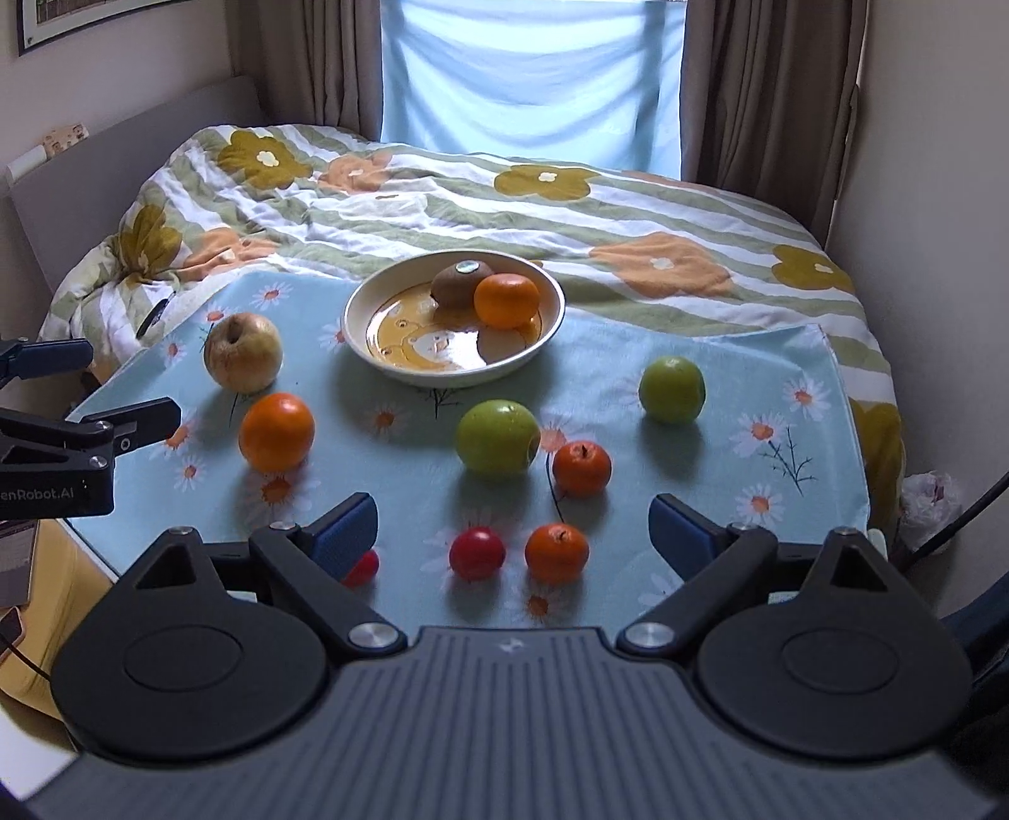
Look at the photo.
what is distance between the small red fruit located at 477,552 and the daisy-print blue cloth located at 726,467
19.5 centimeters
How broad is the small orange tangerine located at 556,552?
3.7 centimeters
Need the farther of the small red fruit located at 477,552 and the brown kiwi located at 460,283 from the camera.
the brown kiwi
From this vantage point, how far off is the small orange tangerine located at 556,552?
25.2 centimeters
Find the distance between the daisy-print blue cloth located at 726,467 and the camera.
32.2 centimeters
